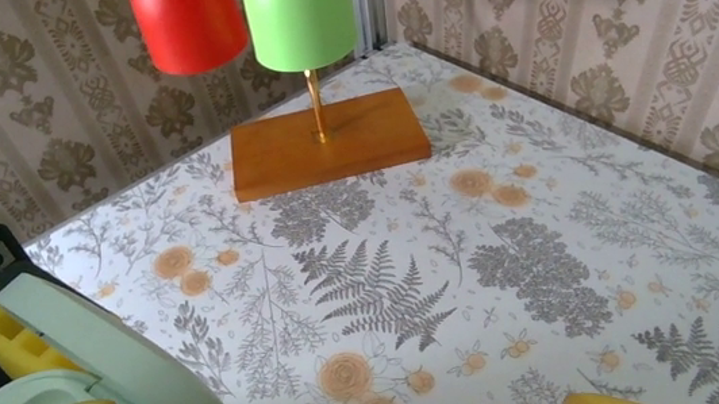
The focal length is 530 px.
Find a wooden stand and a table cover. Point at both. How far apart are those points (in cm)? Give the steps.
Wooden stand: pixel (375, 131), depth ~ 58.7 cm
Table cover: pixel (395, 324), depth ~ 43.0 cm
Difference in the image plane ~ 18.4 cm
Depth difference = 58.7 - 43.0 = 15.7 cm
Straight-line distance = sqrt(difference in the image plane**2 + depth difference**2) = sqrt(18.4**2 + 15.7**2) = 24.2 cm
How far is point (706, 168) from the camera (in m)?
0.505
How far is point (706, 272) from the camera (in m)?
0.418
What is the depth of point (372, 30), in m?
0.770
